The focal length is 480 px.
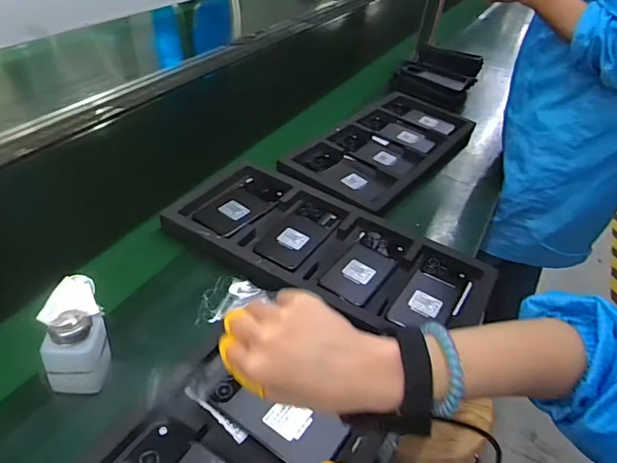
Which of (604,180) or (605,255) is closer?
(604,180)

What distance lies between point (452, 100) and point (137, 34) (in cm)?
154.7

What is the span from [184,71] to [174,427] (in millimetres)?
982

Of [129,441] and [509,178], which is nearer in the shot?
[129,441]

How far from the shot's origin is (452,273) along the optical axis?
0.744 metres

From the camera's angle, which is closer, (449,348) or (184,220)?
(449,348)

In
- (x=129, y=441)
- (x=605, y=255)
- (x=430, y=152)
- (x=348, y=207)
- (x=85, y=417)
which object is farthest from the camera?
(x=605, y=255)

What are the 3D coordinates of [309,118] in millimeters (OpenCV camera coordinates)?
(2, -259, 1094)

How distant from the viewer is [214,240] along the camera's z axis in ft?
2.324

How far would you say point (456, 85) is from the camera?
1208 mm

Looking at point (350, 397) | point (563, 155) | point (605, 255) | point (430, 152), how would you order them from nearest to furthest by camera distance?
point (350, 397) → point (563, 155) → point (430, 152) → point (605, 255)

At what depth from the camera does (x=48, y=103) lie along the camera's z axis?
7.280ft

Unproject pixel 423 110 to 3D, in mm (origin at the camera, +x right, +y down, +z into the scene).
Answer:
(289, -305, 1199)

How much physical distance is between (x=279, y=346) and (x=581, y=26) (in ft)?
2.431

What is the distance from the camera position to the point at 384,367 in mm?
321

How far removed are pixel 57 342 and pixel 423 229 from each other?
0.620 meters

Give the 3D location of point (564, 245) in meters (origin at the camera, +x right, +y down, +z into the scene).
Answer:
(0.570, 0.031, 1.058)

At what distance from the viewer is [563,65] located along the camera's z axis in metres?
0.821

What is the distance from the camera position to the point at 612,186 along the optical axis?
946 mm

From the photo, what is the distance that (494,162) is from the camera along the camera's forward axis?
1.074 m

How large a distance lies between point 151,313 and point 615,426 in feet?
1.711

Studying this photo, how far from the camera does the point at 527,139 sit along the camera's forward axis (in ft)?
3.105

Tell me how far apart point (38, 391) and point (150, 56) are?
1.979 metres
